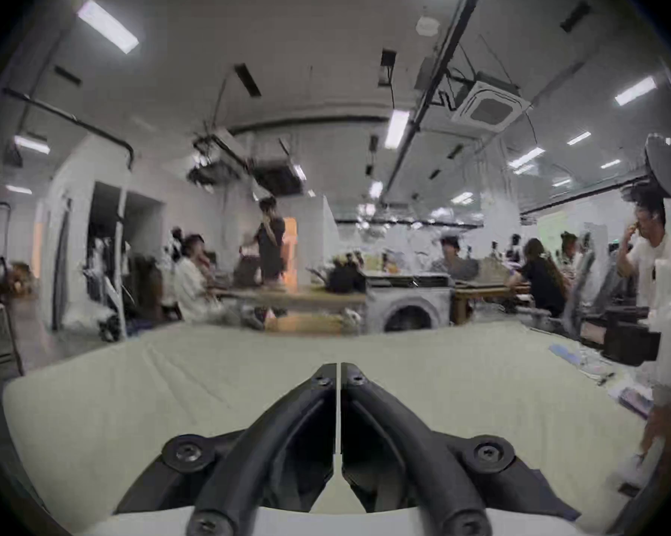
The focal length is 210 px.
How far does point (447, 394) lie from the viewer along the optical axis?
1.423 ft

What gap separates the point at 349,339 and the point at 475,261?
4.543 feet

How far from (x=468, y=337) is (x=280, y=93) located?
16.704 feet

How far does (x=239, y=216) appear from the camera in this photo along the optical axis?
564.6 cm

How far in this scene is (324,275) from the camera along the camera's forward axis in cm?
156.0

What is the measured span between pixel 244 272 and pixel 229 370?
0.765 metres

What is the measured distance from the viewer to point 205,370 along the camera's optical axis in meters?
0.526

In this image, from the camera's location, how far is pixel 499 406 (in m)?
0.326

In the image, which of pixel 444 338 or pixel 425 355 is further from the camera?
pixel 444 338

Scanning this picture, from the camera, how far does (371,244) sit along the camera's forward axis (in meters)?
7.670

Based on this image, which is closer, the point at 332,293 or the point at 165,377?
the point at 165,377

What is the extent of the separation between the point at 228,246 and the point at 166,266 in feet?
9.456

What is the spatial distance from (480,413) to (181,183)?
6.027 m

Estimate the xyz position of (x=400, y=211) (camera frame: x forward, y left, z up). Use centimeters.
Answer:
(778.8, -250.6, 218.3)

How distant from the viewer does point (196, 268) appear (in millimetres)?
1500

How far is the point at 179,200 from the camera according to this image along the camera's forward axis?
13.258ft

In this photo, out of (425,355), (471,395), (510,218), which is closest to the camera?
(471,395)

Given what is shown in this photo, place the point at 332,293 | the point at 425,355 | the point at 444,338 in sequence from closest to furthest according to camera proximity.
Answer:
1. the point at 425,355
2. the point at 444,338
3. the point at 332,293

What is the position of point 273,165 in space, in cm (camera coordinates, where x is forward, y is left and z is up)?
(475.5, 152.4, 252.2)

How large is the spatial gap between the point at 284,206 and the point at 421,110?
461.3cm

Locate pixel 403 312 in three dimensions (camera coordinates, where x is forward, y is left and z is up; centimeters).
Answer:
(137.1, -45.7, -30.0)

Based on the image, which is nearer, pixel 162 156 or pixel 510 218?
pixel 162 156

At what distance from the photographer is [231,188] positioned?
5596mm
